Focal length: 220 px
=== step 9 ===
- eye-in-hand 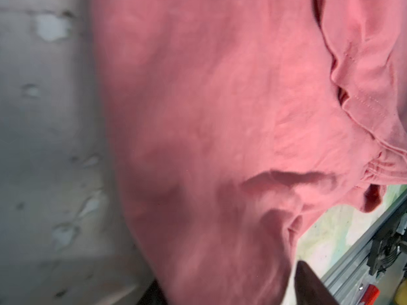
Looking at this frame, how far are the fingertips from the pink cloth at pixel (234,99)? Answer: 2.6 inches
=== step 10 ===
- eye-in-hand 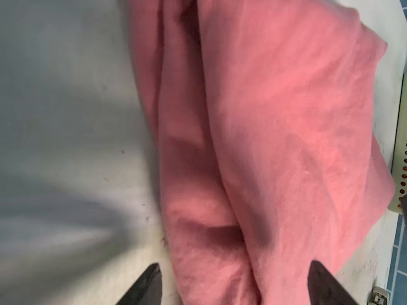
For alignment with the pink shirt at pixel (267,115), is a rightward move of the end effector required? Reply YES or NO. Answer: YES
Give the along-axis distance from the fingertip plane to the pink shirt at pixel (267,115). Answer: 1.9 inches
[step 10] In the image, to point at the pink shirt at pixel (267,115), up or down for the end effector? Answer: up
